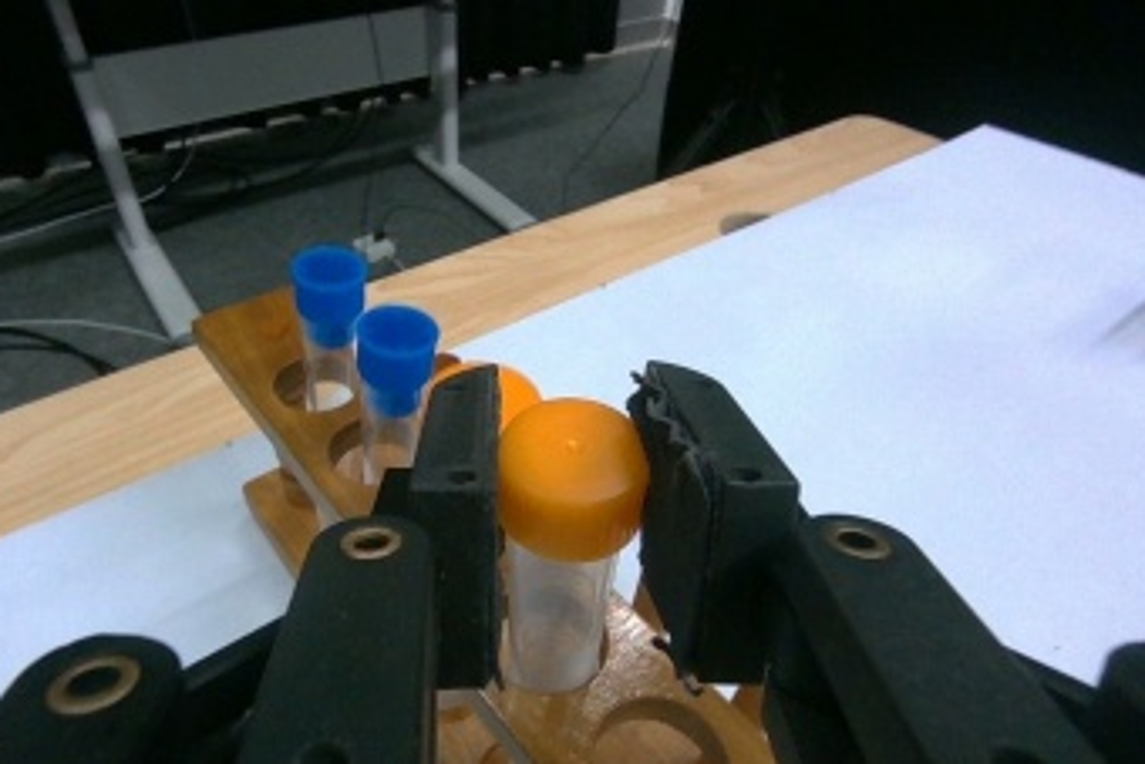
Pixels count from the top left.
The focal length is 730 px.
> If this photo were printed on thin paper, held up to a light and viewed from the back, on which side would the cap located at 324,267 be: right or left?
right
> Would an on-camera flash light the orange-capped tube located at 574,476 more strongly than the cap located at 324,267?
yes
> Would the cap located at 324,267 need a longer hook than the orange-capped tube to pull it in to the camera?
yes
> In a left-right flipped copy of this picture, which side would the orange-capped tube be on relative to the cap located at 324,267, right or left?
left
